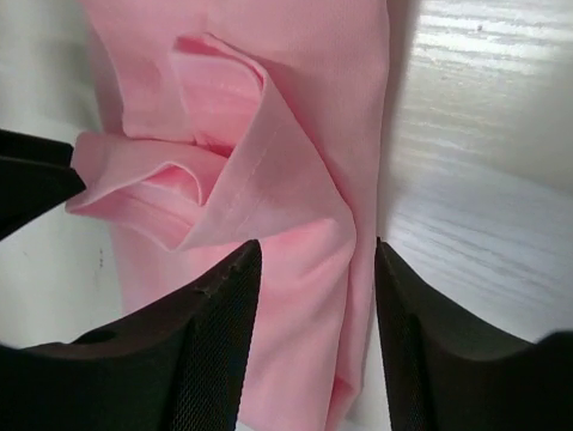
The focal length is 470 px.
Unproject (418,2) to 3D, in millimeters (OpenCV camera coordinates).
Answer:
(45, -73, 154)

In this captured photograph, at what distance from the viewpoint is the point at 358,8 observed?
0.514 ft

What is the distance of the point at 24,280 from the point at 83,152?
0.300 m

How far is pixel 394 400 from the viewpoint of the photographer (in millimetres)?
102

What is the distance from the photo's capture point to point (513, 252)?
163 mm

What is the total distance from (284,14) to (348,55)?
0.029 meters

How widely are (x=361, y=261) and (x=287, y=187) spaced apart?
5.6cm

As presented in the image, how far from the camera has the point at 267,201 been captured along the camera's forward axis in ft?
0.549

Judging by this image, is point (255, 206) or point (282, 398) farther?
point (282, 398)

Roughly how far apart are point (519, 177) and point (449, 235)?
0.036 m

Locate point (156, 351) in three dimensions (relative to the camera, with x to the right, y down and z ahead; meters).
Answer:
(-0.018, 0.019, 0.070)

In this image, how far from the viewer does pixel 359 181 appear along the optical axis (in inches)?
7.25

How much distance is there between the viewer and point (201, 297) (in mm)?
100

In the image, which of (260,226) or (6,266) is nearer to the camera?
(260,226)

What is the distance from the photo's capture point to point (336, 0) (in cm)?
15.8

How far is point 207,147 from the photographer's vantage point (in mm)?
211

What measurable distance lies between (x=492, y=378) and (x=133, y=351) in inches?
1.85

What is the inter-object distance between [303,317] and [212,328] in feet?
0.402

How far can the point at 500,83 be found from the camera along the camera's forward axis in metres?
0.146

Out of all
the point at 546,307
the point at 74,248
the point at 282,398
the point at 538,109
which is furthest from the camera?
the point at 74,248

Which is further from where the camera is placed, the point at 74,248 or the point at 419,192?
the point at 74,248

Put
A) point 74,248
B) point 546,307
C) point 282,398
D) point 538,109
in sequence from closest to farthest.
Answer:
1. point 538,109
2. point 546,307
3. point 282,398
4. point 74,248

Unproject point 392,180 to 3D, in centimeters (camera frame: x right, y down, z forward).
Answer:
(4.3, -1.4, 18.5)
